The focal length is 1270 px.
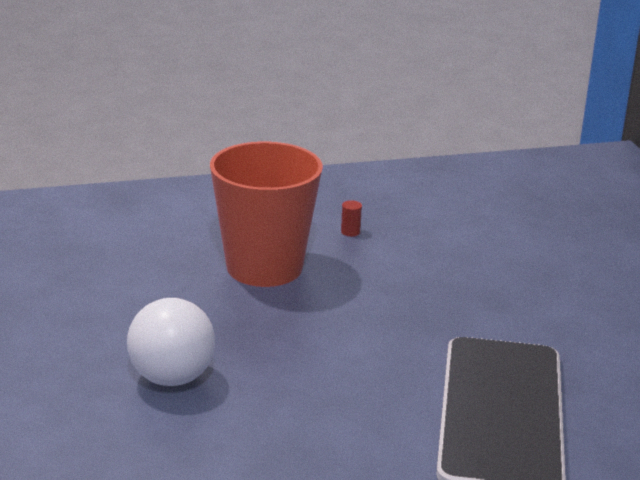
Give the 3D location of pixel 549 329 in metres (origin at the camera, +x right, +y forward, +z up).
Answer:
(0.164, 0.905, -0.064)

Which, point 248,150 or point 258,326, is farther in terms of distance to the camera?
point 248,150

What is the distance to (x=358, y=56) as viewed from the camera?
3682 mm

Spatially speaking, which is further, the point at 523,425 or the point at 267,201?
the point at 267,201

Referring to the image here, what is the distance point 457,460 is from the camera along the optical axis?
757mm

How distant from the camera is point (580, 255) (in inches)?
39.50

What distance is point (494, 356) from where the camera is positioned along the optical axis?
0.857 meters

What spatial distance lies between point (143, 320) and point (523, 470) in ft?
0.830

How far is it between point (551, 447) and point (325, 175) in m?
0.412

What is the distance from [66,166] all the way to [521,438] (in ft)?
7.615

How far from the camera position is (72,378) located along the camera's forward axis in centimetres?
83.1

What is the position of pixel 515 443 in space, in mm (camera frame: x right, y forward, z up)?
(119, 774, -124)

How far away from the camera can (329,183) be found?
3.613 ft

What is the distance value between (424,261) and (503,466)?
10.30 inches

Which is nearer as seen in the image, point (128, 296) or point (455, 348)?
point (455, 348)

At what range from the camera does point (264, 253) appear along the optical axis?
0.925m

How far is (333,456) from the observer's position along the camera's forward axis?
30.30 inches
